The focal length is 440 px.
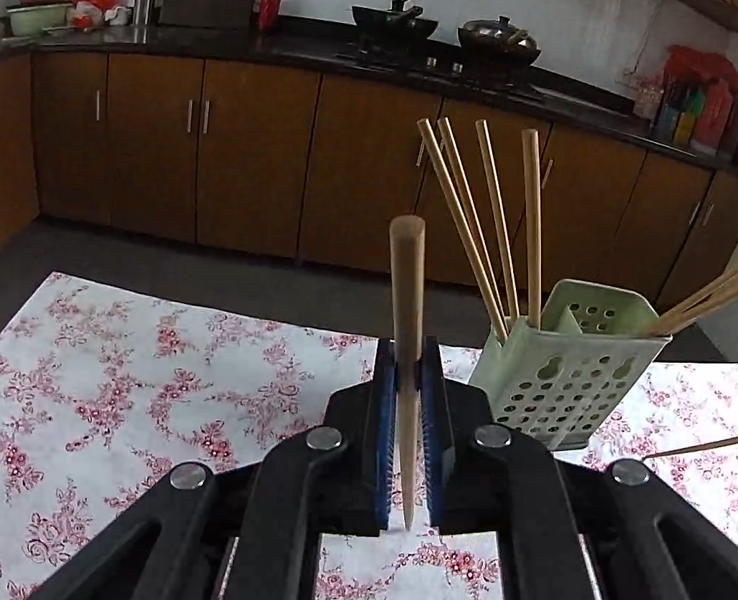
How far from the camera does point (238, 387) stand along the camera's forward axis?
356 mm

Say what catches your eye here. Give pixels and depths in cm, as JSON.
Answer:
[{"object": "chopstick", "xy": [408, 348], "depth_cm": 11.2}]

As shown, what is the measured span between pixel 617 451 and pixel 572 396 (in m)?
0.120

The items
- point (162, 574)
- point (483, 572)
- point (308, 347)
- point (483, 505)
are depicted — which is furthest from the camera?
point (308, 347)

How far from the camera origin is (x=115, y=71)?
3.713ft

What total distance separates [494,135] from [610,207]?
0.543m

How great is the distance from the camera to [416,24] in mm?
1220

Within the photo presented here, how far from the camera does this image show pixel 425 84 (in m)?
1.192

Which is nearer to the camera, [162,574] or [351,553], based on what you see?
[162,574]

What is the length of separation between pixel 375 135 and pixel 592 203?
0.809 meters

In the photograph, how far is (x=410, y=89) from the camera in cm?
120.1

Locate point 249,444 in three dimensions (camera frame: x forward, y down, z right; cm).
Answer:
(31.8, 11.1, -9.2)

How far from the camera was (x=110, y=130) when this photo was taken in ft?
4.104

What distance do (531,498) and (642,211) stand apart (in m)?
1.726

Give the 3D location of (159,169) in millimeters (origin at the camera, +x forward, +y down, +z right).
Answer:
(1343, -418, -724)

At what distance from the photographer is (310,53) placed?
1216 mm

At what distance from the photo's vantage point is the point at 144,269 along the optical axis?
4.692 ft

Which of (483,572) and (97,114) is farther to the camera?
(97,114)
